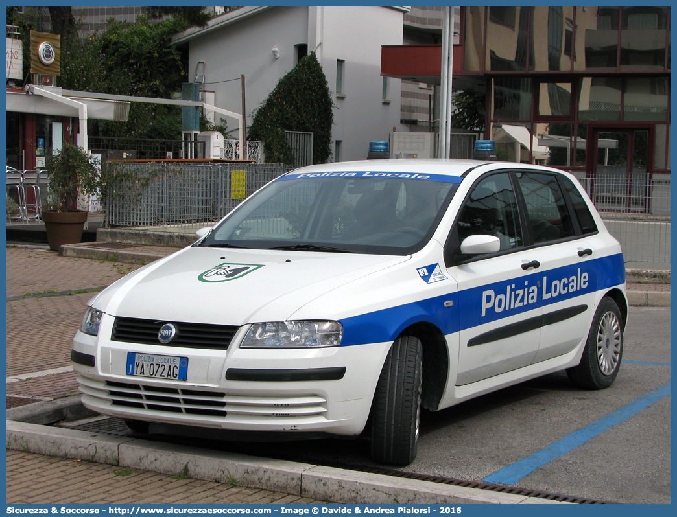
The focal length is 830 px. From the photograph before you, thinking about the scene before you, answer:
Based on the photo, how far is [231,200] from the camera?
16719mm

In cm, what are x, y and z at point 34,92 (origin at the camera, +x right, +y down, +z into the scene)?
(-727, -398, 1986)

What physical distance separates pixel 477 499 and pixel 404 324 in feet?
3.36

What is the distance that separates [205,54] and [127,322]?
105 feet

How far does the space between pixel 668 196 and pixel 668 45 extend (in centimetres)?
973

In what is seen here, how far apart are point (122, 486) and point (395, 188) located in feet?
8.31

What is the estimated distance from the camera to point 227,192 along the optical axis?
655 inches

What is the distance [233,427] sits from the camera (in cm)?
418

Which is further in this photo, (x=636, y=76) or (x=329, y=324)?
(x=636, y=76)

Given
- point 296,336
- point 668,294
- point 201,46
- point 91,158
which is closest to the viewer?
point 296,336

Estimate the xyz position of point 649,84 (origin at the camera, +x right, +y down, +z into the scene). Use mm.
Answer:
(8973, -5024, 23938)

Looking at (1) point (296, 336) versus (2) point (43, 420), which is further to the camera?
(2) point (43, 420)

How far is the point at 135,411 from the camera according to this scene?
437cm

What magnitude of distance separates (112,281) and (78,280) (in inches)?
24.4

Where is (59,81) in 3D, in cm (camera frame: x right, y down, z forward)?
(-1111, -705, 3309)

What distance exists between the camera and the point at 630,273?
13.6m

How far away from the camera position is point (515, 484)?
4363mm

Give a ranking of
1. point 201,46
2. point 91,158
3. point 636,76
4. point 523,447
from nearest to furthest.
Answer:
point 523,447 < point 91,158 < point 636,76 < point 201,46

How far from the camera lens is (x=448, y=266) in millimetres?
4969

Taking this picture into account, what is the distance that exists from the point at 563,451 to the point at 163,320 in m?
2.50

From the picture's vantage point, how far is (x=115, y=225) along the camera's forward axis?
17.1 meters

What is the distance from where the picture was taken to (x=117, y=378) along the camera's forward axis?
4.34m
